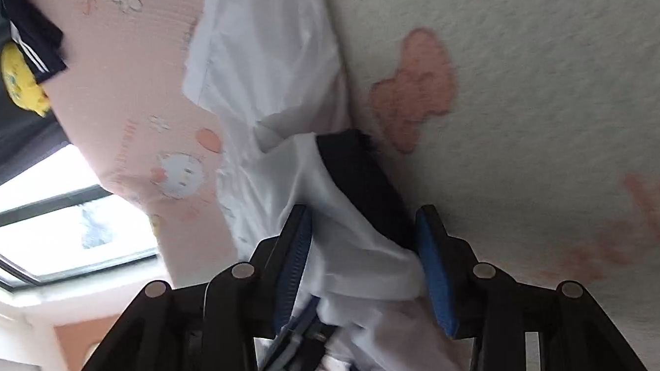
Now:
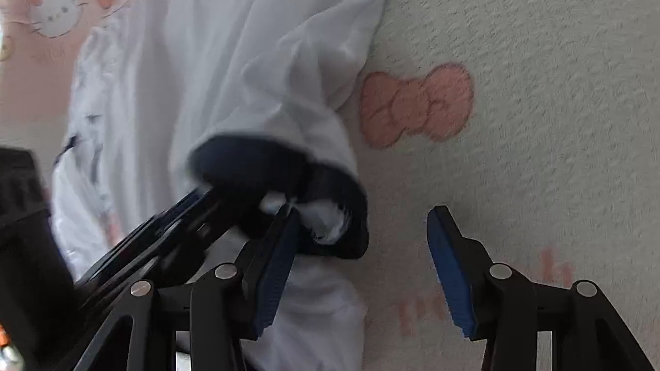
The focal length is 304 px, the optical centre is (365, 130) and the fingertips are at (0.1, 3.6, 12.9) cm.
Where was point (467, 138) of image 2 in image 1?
[465, 95]
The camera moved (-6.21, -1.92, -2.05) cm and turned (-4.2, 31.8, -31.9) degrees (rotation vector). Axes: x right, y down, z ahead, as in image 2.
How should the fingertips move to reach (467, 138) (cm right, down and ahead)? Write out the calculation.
In image 1: (465, 95)
Lens distortion: small
Corrected for the turn = (465, 95) rotated by (4.2, -31.8, 31.9) degrees = (310, 85)
Parallax in x = 310 - 467 = -157 px
Pixels from centre = 310 - 365 = -55 px
Depth = (focal length × move right - pixels from centre × move ahead) / parallax = (304 × (-6.21) - (-55) × (-2.05)) / (-157) = (-1887.84 - 112.75) / (-157) = -2000.59 / (-157) = 12.7 cm
Right of the camera ≈ 4.4 cm
Down from the camera ≈ 0.4 cm
Offset = (right, down, depth) - fingertips = (4.4, 0.4, 12.7) - (0.1, 3.6, 12.9) = (4.3, -3.2, -0.2) cm
Would the fingertips close on that exact spot? no
